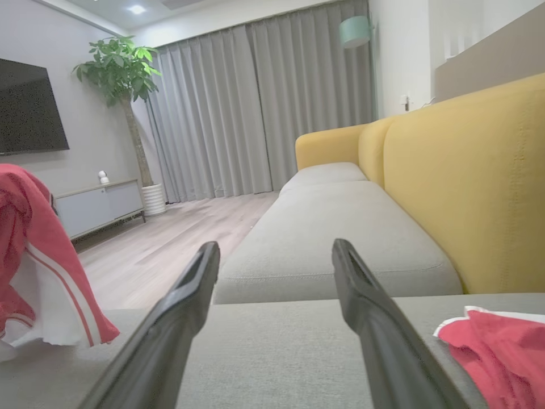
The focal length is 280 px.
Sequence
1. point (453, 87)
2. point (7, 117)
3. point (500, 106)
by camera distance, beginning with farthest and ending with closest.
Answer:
point (7, 117) > point (453, 87) > point (500, 106)

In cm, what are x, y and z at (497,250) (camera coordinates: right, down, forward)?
(40.8, 8.4, 49.4)

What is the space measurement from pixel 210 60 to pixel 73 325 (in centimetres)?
398.5

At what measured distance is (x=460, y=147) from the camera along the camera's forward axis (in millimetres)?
605

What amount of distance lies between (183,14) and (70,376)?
166.34 inches

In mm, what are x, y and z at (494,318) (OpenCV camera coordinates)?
(223, 115, 266)

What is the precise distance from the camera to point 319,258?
0.65 m

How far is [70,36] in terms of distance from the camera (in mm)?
2858

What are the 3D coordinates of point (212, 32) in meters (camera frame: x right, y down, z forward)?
(-0.748, -2.125, 3.595)

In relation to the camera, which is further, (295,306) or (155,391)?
(295,306)

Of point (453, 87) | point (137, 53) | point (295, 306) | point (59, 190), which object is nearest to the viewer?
point (295, 306)

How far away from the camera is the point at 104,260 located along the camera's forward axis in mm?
2014

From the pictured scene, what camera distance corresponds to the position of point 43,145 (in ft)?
7.82

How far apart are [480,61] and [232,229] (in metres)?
1.82

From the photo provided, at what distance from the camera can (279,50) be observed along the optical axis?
3564 millimetres

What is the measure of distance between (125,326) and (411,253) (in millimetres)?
589

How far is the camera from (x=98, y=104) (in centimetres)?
314.3

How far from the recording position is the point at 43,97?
2424mm

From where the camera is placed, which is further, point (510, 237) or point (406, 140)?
point (406, 140)

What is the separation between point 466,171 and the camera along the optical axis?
57.4 cm

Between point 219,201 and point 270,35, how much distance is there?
2.13 metres

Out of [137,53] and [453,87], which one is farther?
[137,53]

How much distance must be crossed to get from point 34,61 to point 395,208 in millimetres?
3195
